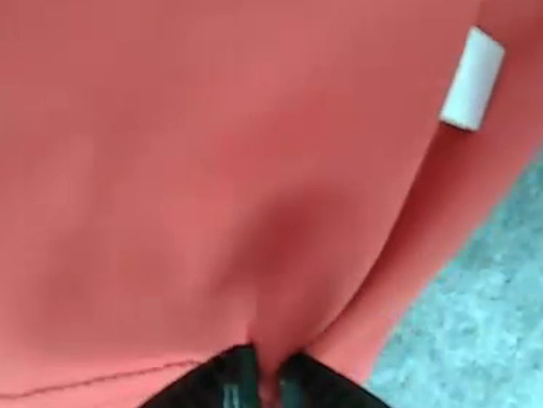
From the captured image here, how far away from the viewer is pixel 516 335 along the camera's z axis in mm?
144

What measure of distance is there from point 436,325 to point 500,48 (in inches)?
2.37

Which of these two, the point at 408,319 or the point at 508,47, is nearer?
the point at 508,47

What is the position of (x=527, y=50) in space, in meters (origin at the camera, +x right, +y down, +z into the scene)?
(0.043, -0.026, 0.112)

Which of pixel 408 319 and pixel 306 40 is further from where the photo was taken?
pixel 408 319

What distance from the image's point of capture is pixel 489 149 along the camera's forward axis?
0.390 feet

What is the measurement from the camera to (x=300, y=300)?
0.122 meters

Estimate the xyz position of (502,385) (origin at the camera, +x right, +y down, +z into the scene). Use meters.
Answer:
(0.054, 0.042, 0.149)

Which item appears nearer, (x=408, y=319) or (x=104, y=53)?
(x=104, y=53)

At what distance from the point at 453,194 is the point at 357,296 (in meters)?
0.026

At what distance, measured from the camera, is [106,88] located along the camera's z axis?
11.0 centimetres

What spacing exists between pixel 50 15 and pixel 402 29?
0.184 feet

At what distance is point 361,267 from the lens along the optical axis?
12.0 cm

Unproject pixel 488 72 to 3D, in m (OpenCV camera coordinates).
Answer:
(0.037, -0.022, 0.113)

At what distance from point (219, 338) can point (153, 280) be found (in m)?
0.017

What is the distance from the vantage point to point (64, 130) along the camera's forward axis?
0.366 ft

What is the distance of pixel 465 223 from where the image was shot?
123 millimetres

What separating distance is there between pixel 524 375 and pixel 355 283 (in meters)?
0.057

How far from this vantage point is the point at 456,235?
0.407 feet

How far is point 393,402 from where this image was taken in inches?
5.81
